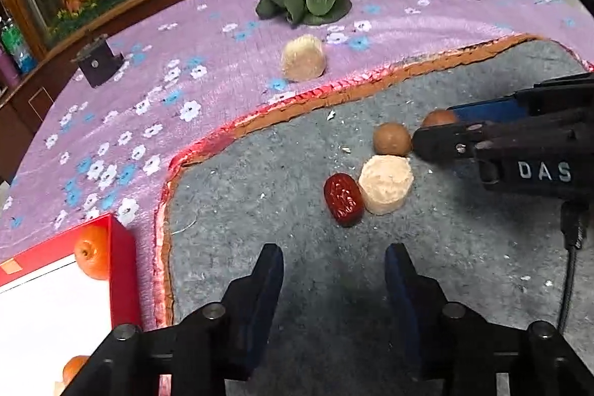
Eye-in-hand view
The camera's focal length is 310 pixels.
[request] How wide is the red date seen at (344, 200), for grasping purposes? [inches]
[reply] About 0.7 in
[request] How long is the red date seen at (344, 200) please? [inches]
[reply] About 1.1 in
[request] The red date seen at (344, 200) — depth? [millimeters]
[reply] About 157 mm
